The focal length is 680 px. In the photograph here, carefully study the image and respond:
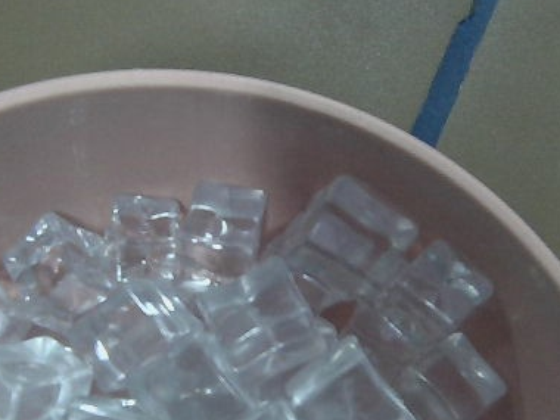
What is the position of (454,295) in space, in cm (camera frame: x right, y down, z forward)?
(4.2, 2.1, 16.3)

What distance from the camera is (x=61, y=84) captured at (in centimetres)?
13.4

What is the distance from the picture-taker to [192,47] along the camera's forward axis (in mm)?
237

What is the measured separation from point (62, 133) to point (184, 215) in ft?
0.15

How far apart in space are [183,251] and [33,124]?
0.05m

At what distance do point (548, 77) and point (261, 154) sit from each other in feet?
0.44

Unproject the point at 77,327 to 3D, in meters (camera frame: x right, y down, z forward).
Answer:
(-0.053, 0.031, 0.176)

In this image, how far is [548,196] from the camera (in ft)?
0.78

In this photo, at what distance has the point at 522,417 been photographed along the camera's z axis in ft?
0.55

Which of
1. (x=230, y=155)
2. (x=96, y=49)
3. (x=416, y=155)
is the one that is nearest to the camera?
(x=416, y=155)

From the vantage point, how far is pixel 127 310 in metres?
0.17

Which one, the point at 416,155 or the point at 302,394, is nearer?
the point at 416,155

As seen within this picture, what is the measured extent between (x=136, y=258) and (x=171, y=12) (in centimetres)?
9.8

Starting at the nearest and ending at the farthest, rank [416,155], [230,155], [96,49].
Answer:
1. [416,155]
2. [230,155]
3. [96,49]

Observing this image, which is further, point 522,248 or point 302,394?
point 302,394

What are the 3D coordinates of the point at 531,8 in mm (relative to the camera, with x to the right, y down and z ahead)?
(89, -71, 244)

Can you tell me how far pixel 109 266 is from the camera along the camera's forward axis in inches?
7.16

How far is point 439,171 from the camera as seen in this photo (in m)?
0.14

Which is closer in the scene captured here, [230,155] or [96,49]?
[230,155]

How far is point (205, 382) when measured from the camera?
0.17m

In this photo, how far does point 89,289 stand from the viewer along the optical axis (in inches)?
7.10

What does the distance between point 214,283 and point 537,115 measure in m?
0.13

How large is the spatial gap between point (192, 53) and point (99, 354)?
111 mm
